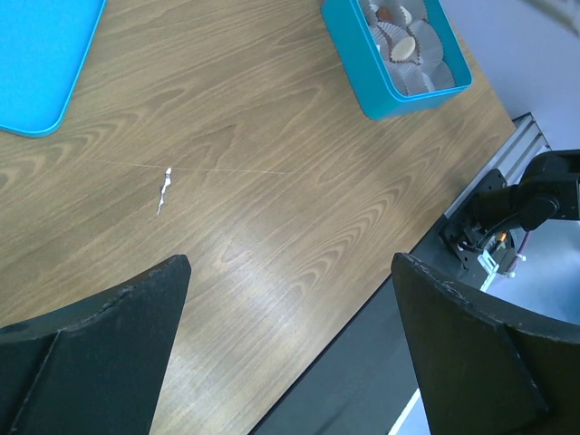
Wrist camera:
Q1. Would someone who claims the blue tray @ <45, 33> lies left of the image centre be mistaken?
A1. no

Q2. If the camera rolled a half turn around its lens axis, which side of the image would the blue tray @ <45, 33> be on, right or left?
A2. right

